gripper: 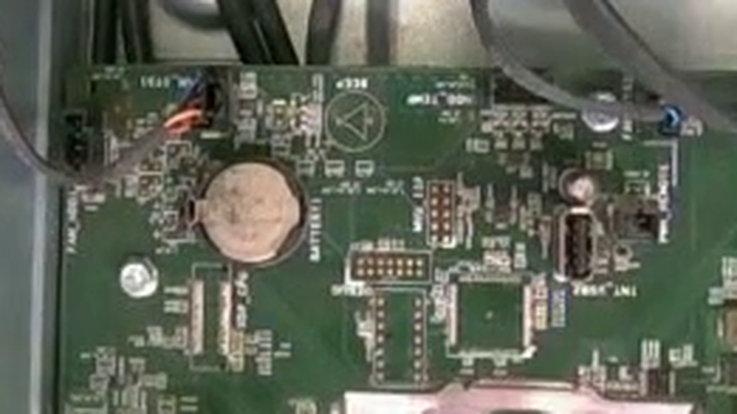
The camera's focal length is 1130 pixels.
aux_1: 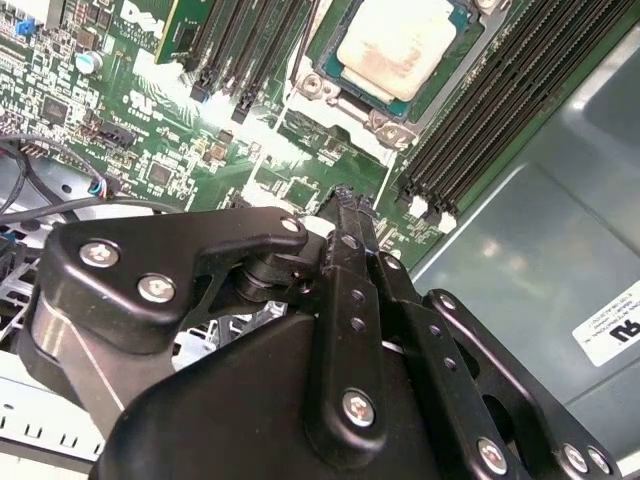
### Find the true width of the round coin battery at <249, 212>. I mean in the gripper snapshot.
About 21 mm

